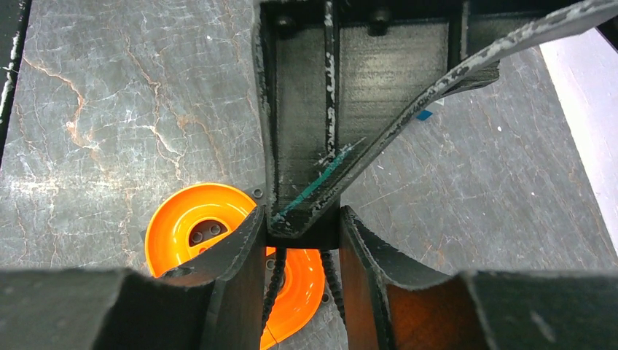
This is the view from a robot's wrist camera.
From the lens, the spot at x=588, y=103 is about 49.3 centimetres away.
Measured from the camera, the closer of the spot at x=79, y=187 and the spot at x=574, y=203 is the spot at x=79, y=187.
Out of the spot at x=435, y=194 and the spot at x=210, y=200, the one further from the camera is the spot at x=435, y=194.
